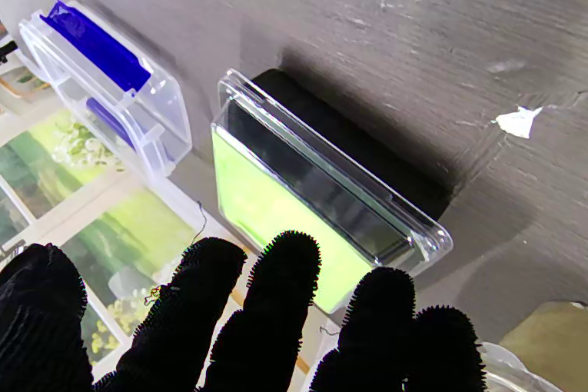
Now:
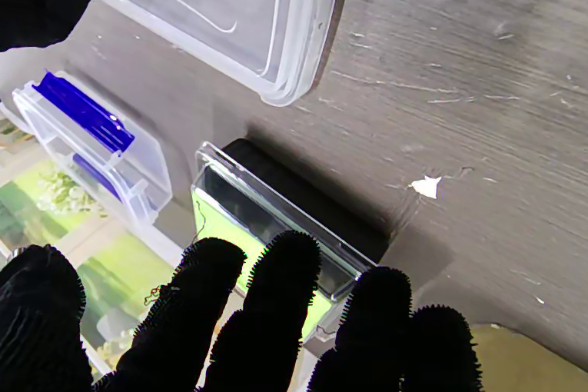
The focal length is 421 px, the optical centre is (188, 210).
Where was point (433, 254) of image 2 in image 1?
[509, 212]
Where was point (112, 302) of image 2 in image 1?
[125, 260]
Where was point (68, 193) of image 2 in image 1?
[84, 145]
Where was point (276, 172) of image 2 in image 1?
[314, 110]
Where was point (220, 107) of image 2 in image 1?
[250, 29]
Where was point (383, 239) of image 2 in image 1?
[444, 194]
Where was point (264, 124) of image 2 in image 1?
[303, 49]
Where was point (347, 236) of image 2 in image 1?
[400, 188]
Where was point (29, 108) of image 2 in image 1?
[39, 44]
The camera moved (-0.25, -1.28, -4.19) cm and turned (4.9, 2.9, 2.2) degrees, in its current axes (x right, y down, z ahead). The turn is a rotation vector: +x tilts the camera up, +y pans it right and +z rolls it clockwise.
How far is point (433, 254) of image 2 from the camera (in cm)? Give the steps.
In image 1: (509, 212)
Lens distortion: small
Without the rotation = (509, 212) rotated by (-4.9, -2.9, -2.2) degrees = (478, 236)
Shift in x = 478 - 433 = 45 px
Pixels from centre = 478 - 188 = 290 px
Depth = (focal length * move right - pixels from centre * move ahead) / shift = (421 * (-0.25) - 290 * (-4.19)) / 45 = (-105.25 - (-1215.1)) / 45 = 1109.85 / 45 = 24.7 cm
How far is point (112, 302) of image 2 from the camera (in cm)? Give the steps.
In image 1: (125, 260)
Lens distortion: small
Without the rotation = (125, 260) rotated by (-4.9, -2.9, -2.2) degrees = (105, 300)
Shift in x = 105 - 112 = -7 px, too small to triangulate
Depth by eye ~ 62.7 cm
